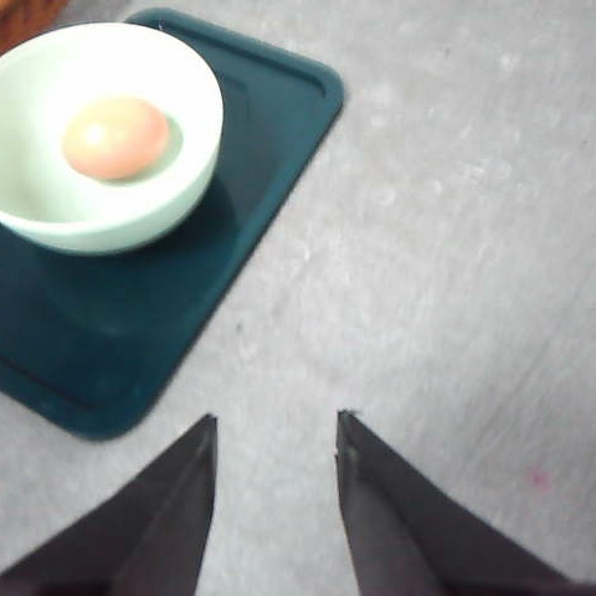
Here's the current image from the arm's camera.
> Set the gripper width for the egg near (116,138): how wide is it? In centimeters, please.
5.8 centimeters.
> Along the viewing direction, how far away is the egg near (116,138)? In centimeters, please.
29.8 centimeters.
